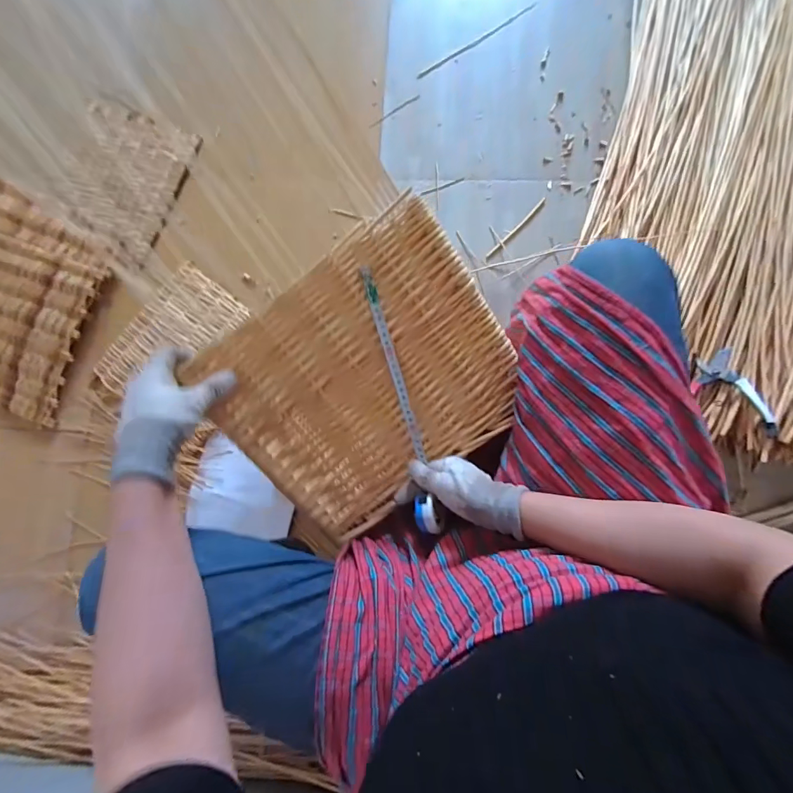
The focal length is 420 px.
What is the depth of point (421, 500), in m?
0.498
